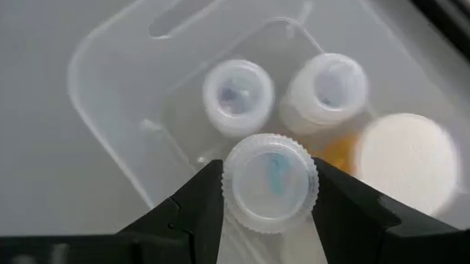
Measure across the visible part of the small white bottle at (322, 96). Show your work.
Actual span ≈ 3.1 cm
Opposite edges: (306, 63), (337, 124)
Apparent span = √((337 − 306)² + (124 − 63)²) = 68 px
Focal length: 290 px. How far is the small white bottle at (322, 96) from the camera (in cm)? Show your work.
Distance = focal length × actual span ÷ apparent span = 290 × 3.1 ÷ 68 = 13.2 cm
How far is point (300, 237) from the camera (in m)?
0.180
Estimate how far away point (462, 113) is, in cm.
19.0
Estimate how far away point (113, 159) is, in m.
0.187
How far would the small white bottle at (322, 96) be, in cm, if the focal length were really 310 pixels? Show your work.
Distance = focal length × actual span ÷ apparent span = 310 × 3.1 ÷ 68 = 14.1 cm
